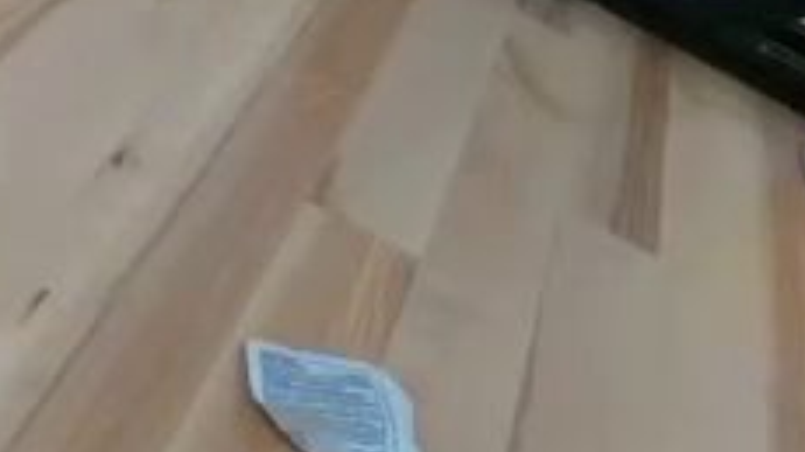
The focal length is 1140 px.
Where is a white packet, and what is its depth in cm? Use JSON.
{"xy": [341, 408], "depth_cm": 31.2}
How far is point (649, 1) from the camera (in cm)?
58.4
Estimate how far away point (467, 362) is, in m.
0.351
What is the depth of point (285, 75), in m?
0.428
